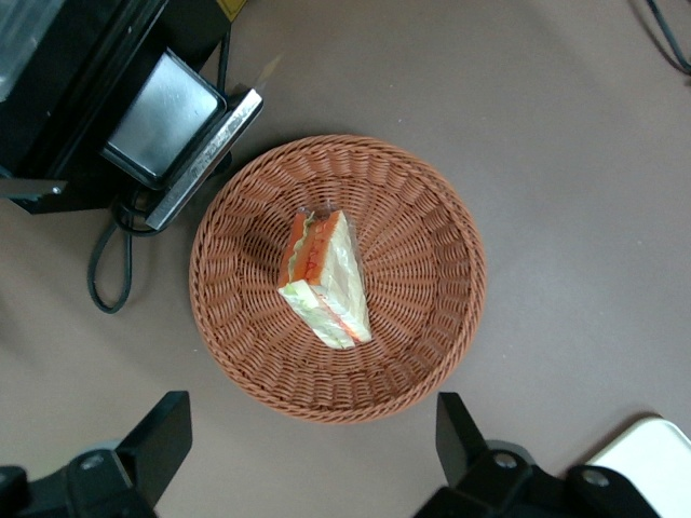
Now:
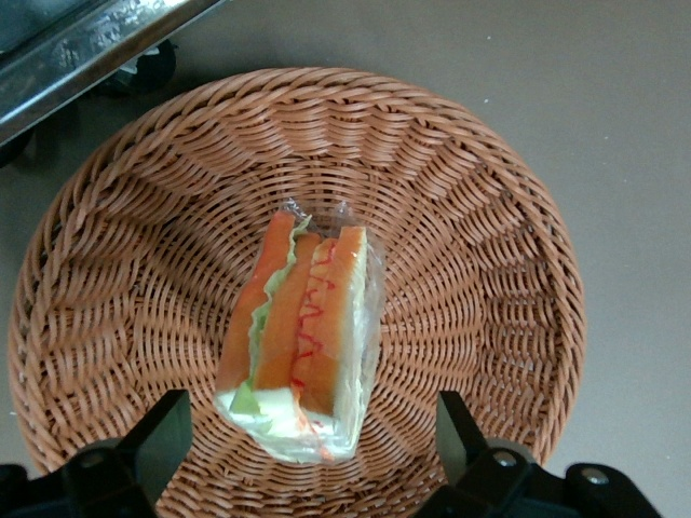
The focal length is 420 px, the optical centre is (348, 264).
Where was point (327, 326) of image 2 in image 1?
[320, 256]
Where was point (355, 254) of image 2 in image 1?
[335, 224]
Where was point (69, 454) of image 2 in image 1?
[227, 354]
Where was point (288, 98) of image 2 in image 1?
[285, 159]
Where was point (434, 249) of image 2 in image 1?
[390, 213]
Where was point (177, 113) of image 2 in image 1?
[238, 181]
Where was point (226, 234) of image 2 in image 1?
[275, 232]
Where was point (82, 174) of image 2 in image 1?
[206, 218]
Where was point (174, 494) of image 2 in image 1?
[282, 375]
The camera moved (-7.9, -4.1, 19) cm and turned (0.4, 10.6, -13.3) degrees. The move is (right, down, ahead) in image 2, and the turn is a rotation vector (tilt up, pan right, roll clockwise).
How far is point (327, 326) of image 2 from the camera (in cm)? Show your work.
Same point in image 1: (320, 256)
Lens distortion: small
Corrected for the turn = (320, 256) rotated by (-0.4, -10.6, 13.3) degrees = (243, 243)
Shift in x = 243 − 327 = -84 px
Pixels from centre = 243 − 348 = -105 px
Depth = (focal length × move right − pixels from centre × move ahead) ÷ shift = (420 × (-7.9) − (-105) × 19) ÷ (-84) = (-3318 − (-1995)) ÷ (-84) = -1323 ÷ (-84) = 15.8 cm
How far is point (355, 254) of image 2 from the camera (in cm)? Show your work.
Same point in image 1: (335, 224)
Lens distortion: small
Corrected for the turn = (335, 224) rotated by (-0.4, -10.6, 13.3) degrees = (266, 215)
Shift in x = 266 − 355 = -89 px
Pixels from centre = 266 − 348 = -82 px
Depth = (focal length × move right − pixels from centre × move ahead) ÷ shift = (420 × (-7.9) − (-82) × 19) ÷ (-89) = (-3318 − (-1558)) ÷ (-89) = -1760 ÷ (-89) = 19.8 cm
